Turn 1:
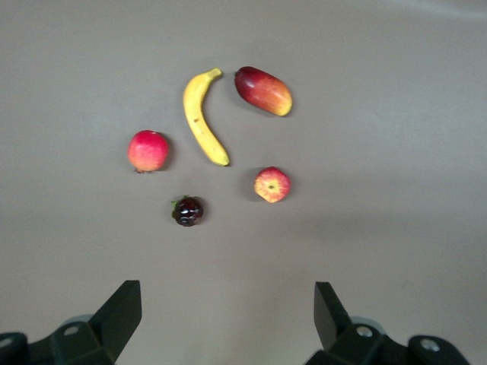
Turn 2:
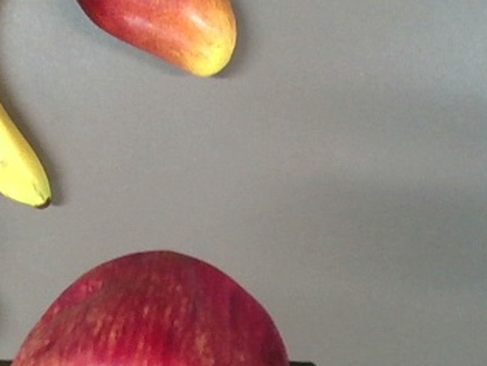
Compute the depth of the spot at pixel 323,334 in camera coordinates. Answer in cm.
45.9 centimeters
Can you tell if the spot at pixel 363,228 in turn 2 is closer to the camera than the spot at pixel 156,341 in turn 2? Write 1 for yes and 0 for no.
0
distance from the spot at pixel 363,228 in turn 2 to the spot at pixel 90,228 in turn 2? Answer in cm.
19.9 centimeters
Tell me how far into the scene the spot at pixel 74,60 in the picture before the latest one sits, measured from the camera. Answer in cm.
59.0 centimeters
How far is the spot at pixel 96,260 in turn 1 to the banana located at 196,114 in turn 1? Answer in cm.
39.3 centimeters
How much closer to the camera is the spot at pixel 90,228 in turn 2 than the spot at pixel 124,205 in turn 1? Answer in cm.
19.3 centimeters
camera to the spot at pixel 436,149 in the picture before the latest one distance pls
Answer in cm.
60.4 centimeters
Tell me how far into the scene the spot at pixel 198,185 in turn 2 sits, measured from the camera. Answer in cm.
43.4 centimeters
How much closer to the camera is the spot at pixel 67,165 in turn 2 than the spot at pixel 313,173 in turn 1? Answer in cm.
18.8 centimeters
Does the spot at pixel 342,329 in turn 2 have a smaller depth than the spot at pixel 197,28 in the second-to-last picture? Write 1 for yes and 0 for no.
1
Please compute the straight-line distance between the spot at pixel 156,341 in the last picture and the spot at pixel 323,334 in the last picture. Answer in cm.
35.3 centimeters
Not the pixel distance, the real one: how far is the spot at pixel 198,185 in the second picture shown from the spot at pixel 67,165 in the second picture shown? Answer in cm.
9.6 centimeters
